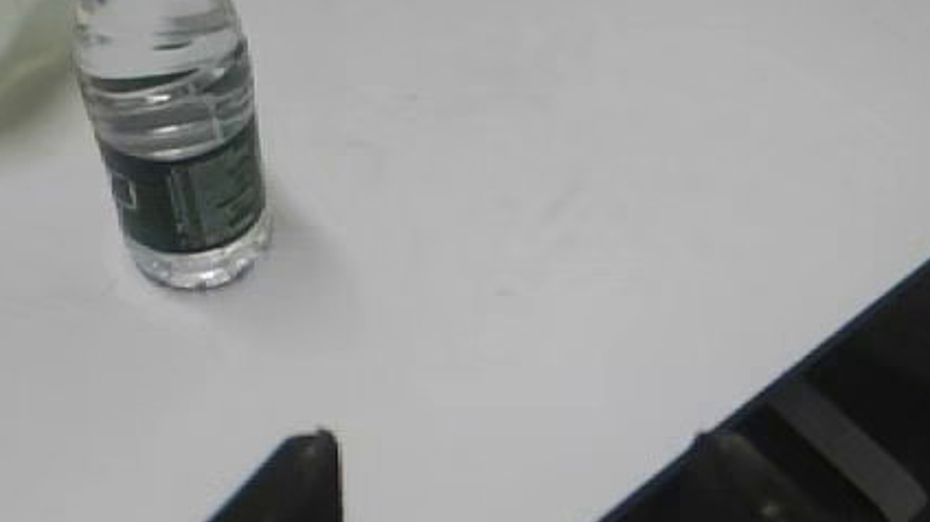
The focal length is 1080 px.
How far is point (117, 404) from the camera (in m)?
0.402
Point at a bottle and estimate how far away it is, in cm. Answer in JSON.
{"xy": [163, 64], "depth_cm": 35.5}
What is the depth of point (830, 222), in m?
0.488
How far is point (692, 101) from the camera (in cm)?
53.6
